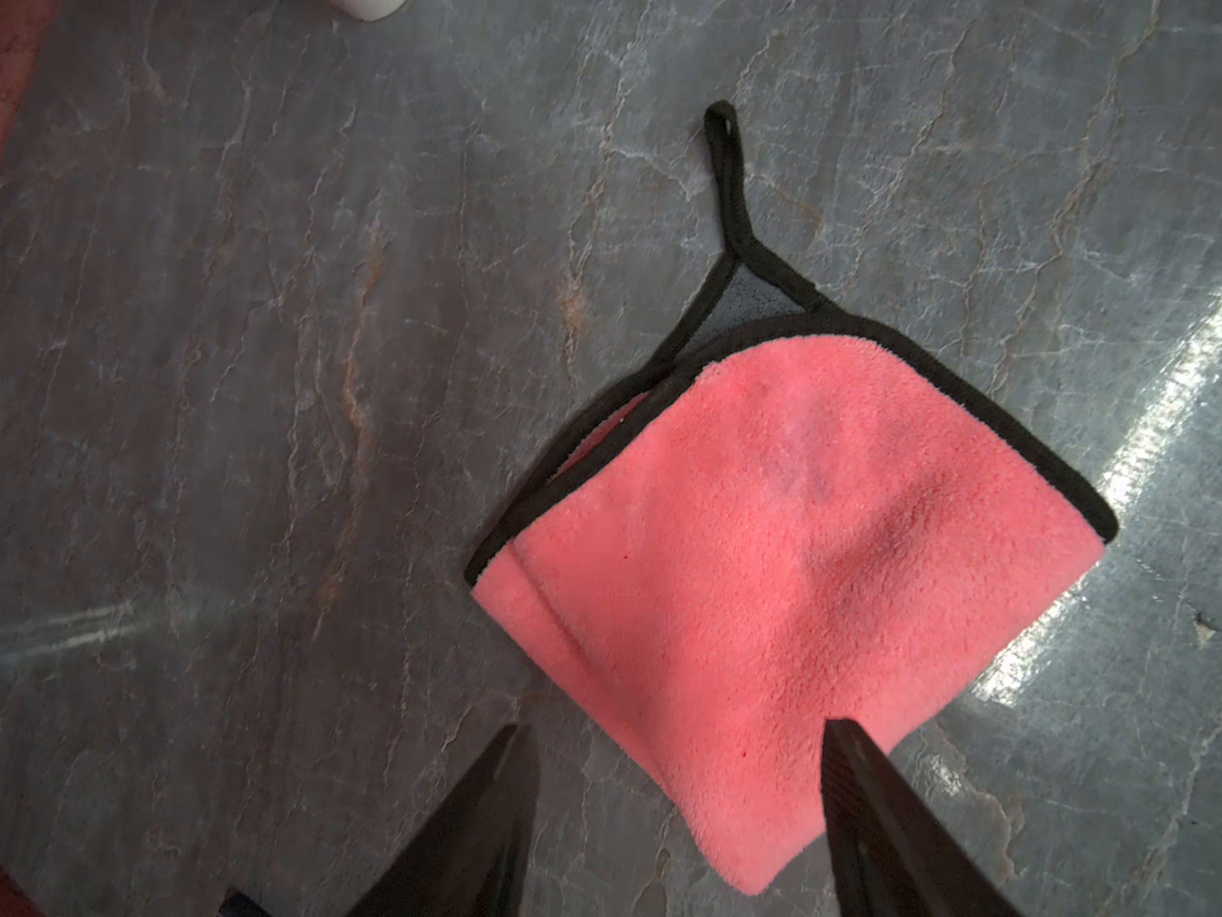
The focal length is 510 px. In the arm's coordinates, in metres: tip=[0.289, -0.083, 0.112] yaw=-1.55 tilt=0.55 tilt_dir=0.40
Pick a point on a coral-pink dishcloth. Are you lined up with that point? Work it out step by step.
Coral-pink dishcloth: at (786, 571)
Where the gripper would land: (734, 619)
Error right in the image ≈ 0.017 m
Error up in the image ≈ 0.015 m
Image right, in the arm's axes = (cos(yaw), sin(yaw)) = (cos(-1.55), sin(-1.55)) = (0.021, -1.000)
Image up, in the arm's axes = (-sin(yaw), cos(yaw)) = (1.000, 0.021)
Move = error right · image right + error up · image up = 0.017 · (0.021, -1.000) + 0.015 · (1.000, 0.021) = (0.015, -0.017) m
Goal = tip + move = (0.289, -0.083) + (0.015, -0.017) = (0.304, -0.100) m
Distance to move = √(0.015² + (-0.017)²) = 0.023 m
Lined up (within 0.02 m)? 0.023 ≥ 0.02, so no
